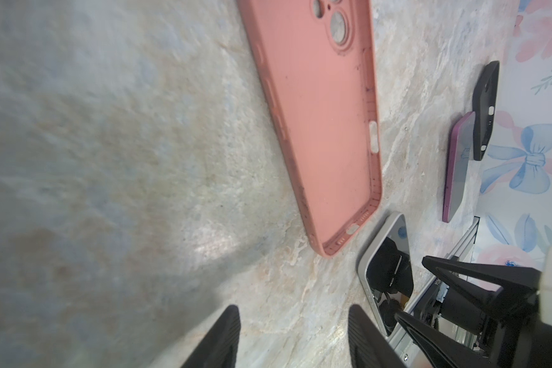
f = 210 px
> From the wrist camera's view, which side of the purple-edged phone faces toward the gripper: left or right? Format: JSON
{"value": "left"}
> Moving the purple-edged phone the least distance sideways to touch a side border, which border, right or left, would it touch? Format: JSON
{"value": "right"}
